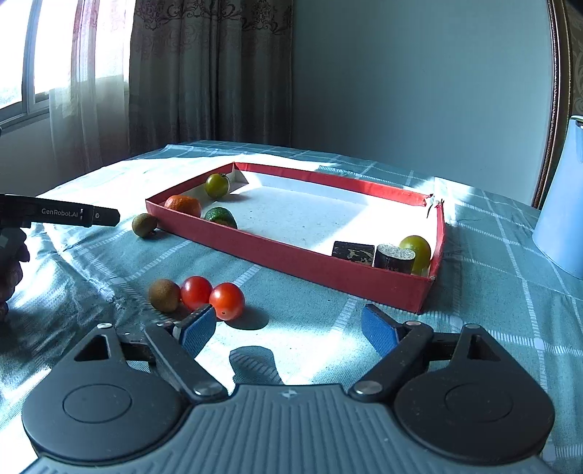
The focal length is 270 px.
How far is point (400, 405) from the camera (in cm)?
4.8
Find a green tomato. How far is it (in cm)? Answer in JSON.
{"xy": [418, 244], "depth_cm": 22.5}
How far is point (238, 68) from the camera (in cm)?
100.0
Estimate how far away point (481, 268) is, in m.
0.243
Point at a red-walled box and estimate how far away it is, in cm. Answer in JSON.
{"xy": [290, 214], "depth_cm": 33.6}
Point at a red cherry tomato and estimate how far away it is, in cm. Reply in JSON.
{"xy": [227, 300], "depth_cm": 18.0}
